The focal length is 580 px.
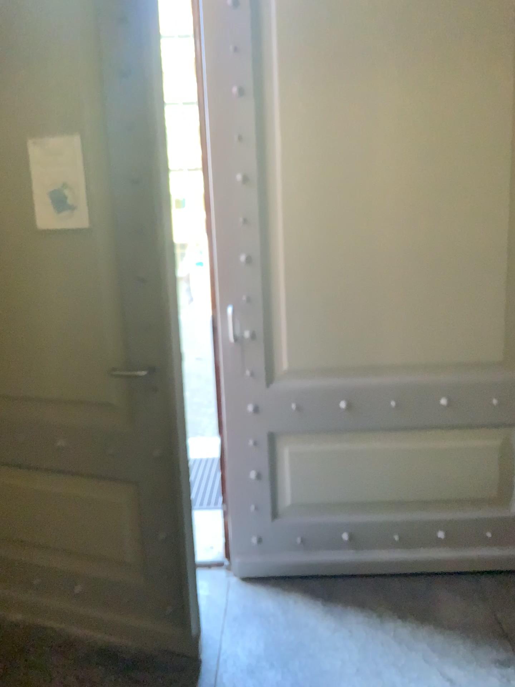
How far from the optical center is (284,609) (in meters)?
2.27

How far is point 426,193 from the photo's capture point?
2193 mm

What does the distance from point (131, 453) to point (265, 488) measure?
0.69m

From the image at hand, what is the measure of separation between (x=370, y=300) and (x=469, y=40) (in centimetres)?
99

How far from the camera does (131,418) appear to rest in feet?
6.51

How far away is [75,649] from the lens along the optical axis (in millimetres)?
2117

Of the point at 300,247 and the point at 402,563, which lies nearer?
the point at 300,247

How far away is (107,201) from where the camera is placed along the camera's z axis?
186cm

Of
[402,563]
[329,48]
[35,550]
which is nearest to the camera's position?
[329,48]

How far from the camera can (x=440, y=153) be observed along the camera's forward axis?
216 centimetres

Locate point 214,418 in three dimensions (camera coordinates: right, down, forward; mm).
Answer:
(-174, 345, 2420)

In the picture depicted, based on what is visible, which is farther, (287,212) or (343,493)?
(343,493)

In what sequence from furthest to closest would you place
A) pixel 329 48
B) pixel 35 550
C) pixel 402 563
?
1. pixel 402 563
2. pixel 35 550
3. pixel 329 48

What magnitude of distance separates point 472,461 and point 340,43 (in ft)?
5.60

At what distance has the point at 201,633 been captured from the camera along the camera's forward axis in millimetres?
2164

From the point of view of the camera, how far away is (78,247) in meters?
1.94

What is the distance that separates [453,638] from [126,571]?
1.21 metres

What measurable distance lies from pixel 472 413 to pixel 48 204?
1790mm

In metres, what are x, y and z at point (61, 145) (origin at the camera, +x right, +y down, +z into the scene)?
(-0.63, -0.62, 1.87)

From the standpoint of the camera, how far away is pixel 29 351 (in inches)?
82.9

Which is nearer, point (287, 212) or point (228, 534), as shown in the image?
point (287, 212)

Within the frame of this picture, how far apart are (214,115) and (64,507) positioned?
1.57 meters

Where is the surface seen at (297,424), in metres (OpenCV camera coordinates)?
(0.17, 0.36, 2.39)
